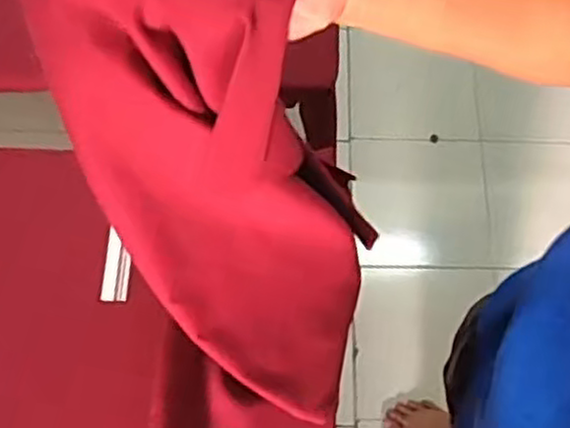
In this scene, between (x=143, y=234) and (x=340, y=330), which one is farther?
(x=340, y=330)

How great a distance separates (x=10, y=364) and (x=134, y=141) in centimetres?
29.4

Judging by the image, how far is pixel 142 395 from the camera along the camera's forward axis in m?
0.602

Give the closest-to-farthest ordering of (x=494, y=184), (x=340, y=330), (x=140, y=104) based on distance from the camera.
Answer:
(x=140, y=104)
(x=340, y=330)
(x=494, y=184)

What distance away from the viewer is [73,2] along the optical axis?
0.339 m

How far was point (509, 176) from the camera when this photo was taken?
166.5 centimetres

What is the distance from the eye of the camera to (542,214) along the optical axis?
163.4 centimetres

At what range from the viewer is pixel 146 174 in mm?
443

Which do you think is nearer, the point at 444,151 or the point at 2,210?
the point at 2,210

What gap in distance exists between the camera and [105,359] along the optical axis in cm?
61.0

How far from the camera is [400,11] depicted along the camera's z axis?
1.176ft

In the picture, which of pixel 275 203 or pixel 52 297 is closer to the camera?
pixel 275 203

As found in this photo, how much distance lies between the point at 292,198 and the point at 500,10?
0.692ft

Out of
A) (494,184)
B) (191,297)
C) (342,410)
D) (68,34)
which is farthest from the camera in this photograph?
(494,184)

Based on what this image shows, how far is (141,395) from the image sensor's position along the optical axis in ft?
1.976

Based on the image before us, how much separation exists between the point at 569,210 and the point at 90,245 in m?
1.281

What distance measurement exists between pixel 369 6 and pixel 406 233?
1.323 metres

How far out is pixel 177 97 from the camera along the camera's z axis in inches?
15.26

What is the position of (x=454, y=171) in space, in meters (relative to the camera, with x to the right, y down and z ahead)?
(0.402, -0.101, 1.678)

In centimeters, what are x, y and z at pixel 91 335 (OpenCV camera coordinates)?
(-15.9, 9.9, 61.8)

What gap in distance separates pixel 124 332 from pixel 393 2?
1.265 feet

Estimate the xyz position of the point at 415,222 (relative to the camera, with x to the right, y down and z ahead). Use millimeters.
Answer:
(306, 20, 1660)

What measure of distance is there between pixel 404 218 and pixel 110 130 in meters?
1.303
